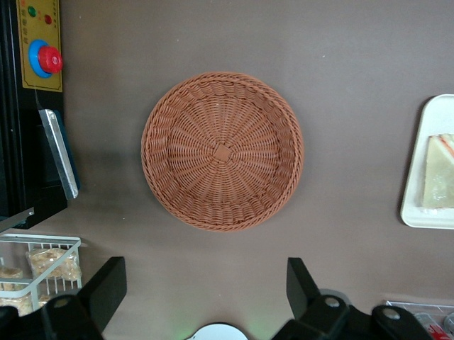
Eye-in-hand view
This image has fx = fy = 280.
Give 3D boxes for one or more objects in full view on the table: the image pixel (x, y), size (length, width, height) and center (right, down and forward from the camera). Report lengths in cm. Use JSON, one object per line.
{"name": "round wicker basket", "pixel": [223, 151], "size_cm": [28.2, 28.1, 5.8], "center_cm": [-0.8, -3.1, 52.3]}

